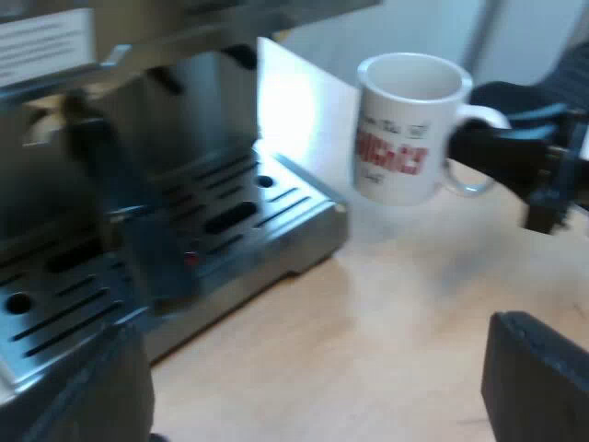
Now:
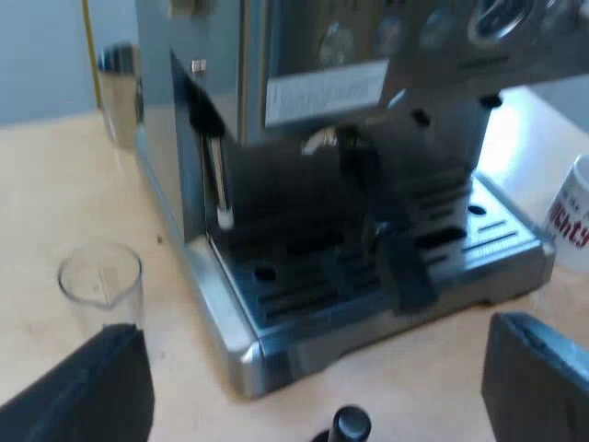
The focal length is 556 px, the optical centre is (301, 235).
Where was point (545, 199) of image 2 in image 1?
[333, 161]
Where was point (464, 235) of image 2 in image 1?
[256, 209]
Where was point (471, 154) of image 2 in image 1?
[249, 124]
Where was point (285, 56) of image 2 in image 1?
out of view
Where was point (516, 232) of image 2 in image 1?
[308, 196]
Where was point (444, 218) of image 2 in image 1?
[233, 196]
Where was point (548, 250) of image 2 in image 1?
[340, 210]
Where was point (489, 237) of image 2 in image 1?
[281, 206]
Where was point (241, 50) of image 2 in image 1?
out of view
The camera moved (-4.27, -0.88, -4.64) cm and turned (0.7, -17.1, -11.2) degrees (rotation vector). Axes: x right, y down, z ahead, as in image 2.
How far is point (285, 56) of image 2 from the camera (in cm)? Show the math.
In image 1: out of view, so can't triangulate
Estimated depth ≈ 26.0 cm
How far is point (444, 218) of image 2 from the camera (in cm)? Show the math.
In image 1: (233, 196)
Lens distortion: small
Corrected for the turn = (233, 196) rotated by (-0.7, 17.1, 11.2) degrees = (408, 206)
Shift in x = 408 - 444 = -36 px
Pixels from centre = 408 - 301 = 107 px
Depth = (focal length × move right - pixels from centre × move ahead) / shift = (556 × (-4.27) - 107 × (-4.64)) / (-36) = (-2374.12 - (-496.48)) / (-36) = -1877.64 / (-36) = 52.2 cm
